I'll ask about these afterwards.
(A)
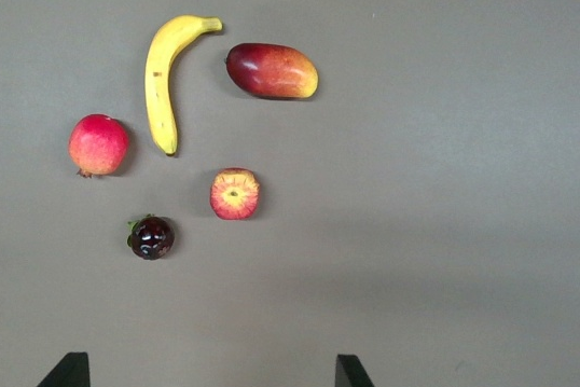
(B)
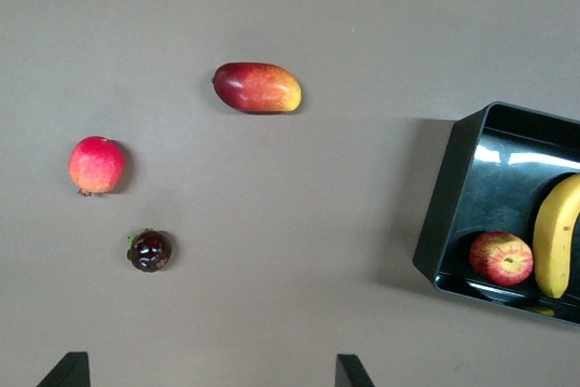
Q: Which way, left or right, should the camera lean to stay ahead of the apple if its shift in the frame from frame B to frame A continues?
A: left
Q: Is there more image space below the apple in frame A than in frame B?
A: yes
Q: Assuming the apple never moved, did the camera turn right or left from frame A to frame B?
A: left
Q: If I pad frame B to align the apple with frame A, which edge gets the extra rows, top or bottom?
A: bottom
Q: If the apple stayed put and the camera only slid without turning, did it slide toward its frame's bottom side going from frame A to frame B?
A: no
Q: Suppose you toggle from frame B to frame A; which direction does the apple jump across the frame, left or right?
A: left
